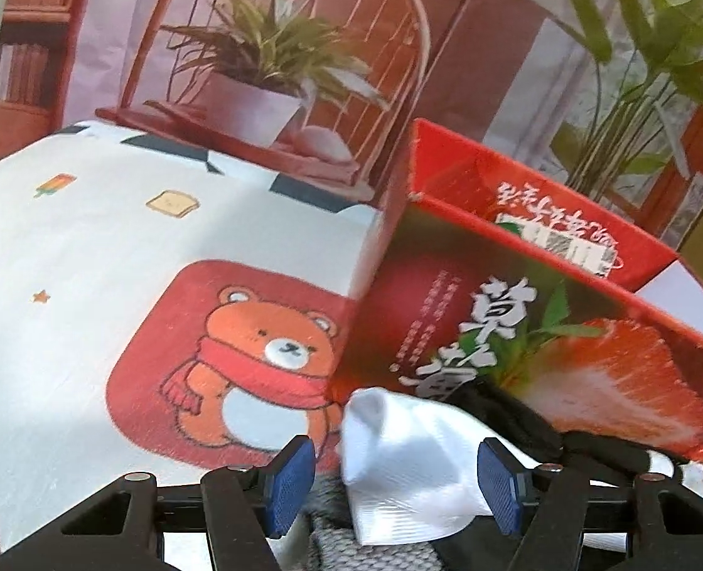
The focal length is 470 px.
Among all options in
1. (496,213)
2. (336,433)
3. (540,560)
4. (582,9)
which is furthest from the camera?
(582,9)

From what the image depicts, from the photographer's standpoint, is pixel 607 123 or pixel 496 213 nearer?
pixel 496 213

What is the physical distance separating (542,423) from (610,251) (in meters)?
0.263

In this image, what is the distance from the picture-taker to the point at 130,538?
0.067 metres

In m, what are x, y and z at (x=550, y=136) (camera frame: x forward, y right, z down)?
(0.597, 0.275, -0.217)

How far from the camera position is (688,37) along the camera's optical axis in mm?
477

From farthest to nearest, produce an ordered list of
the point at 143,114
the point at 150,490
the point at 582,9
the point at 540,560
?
the point at 143,114, the point at 582,9, the point at 150,490, the point at 540,560

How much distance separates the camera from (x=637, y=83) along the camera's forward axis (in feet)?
1.749

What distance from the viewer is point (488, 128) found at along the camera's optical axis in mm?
605

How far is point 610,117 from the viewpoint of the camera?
0.565 metres

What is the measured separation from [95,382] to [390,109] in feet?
1.714

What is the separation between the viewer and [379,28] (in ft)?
1.804

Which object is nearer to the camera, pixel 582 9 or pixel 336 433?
pixel 336 433

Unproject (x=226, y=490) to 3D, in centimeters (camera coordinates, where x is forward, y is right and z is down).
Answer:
(8.6, -2.6, 4.1)

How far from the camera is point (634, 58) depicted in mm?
515

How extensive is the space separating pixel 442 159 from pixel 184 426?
0.970 feet

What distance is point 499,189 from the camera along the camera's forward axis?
0.392 m

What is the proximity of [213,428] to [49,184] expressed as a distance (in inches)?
11.26

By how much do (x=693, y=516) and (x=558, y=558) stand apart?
1.37 inches

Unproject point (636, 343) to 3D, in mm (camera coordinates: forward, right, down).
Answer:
(204, 143, 27)

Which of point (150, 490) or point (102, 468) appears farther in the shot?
point (102, 468)

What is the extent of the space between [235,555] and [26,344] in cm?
21.5

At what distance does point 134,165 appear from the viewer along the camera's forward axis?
0.423 m
